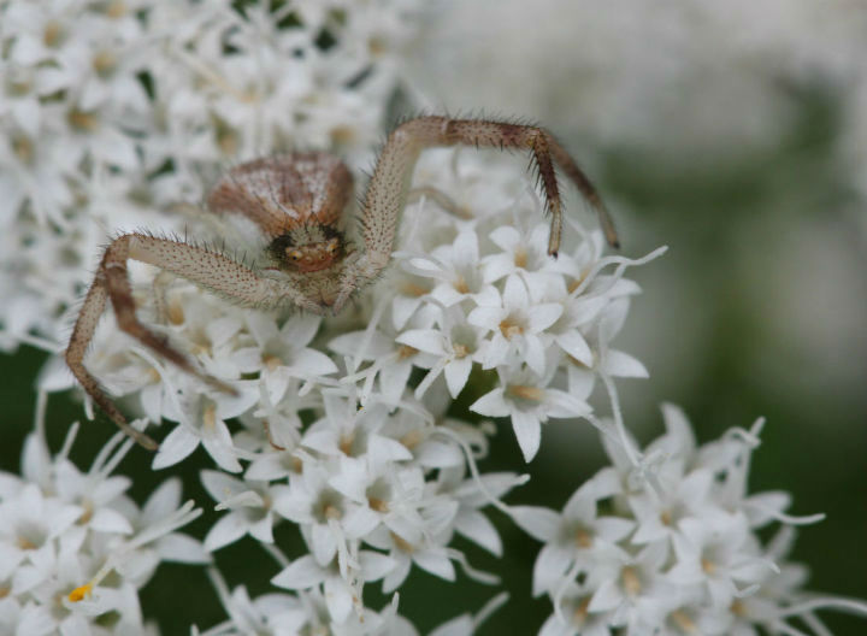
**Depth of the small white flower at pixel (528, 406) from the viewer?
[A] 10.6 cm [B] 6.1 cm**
[B]

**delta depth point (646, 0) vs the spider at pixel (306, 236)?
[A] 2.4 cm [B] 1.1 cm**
[A]

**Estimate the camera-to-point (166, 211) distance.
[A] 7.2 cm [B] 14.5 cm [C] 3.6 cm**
[A]

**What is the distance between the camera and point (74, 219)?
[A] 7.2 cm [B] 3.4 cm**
[A]

